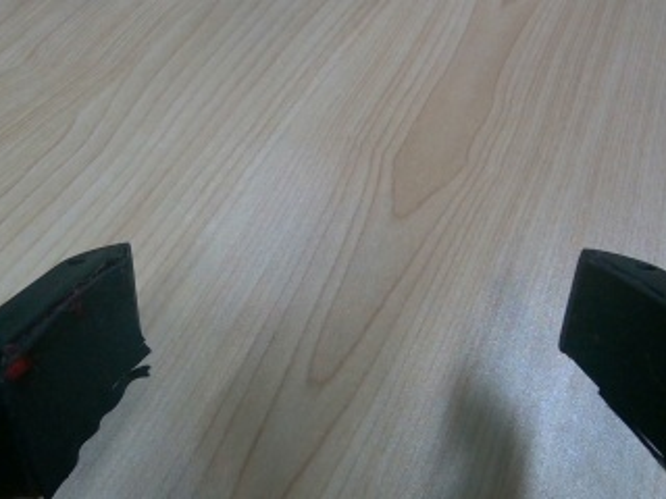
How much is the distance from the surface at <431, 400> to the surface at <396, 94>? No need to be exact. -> 11cm
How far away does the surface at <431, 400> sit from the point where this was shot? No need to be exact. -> 11cm
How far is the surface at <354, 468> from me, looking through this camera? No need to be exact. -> 11cm
